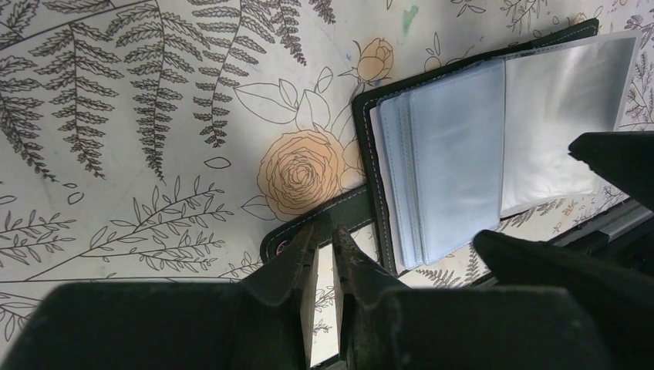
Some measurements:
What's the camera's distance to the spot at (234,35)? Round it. Somewhere near 11cm.
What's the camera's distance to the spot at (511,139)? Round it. Somewhere near 18cm.
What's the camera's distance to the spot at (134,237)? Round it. Somewhere near 12cm.
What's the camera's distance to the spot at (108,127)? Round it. Somewhere near 10cm.
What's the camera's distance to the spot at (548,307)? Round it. Somewhere near 3cm.
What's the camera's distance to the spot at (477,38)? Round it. Somewhere near 16cm.
